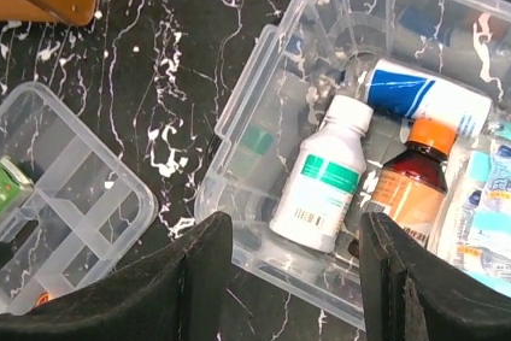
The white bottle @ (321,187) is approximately 4.1cm in width.
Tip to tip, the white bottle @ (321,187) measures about 10.0cm.
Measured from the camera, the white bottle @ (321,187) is 29.7cm away.
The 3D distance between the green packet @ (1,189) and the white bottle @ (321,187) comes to 25.2cm.
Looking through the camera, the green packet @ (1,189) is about 35.9cm away.
